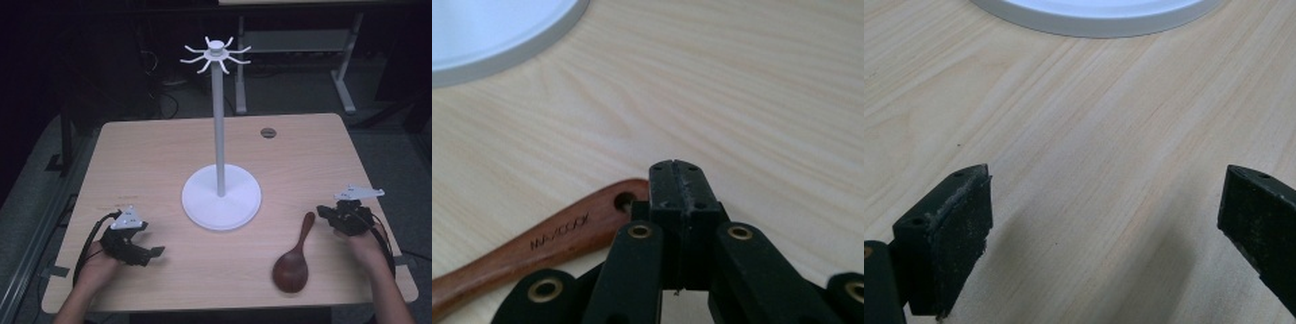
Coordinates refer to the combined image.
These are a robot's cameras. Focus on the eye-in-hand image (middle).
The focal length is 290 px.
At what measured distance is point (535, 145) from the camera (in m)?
0.16

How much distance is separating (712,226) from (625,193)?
0.06m

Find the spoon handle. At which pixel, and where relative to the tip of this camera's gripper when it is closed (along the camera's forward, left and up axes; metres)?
[493,259], offset (0.002, 0.068, -0.032)

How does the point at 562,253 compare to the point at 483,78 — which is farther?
the point at 483,78

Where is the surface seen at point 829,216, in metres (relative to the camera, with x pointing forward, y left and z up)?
(0.138, -0.085, -0.026)

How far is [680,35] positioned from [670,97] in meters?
0.06

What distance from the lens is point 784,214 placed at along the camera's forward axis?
139mm

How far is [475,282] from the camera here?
112 mm

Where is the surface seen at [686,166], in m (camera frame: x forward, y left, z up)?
(0.099, -0.013, -0.002)

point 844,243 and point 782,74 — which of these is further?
point 782,74

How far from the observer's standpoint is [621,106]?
0.564 ft

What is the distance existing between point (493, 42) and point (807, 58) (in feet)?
0.67

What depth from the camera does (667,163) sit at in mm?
106

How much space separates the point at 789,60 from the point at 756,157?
0.08 metres

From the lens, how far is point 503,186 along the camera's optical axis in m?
0.14

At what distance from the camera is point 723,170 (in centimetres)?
15.1

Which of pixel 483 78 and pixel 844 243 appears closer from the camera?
pixel 844 243

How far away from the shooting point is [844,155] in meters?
0.16
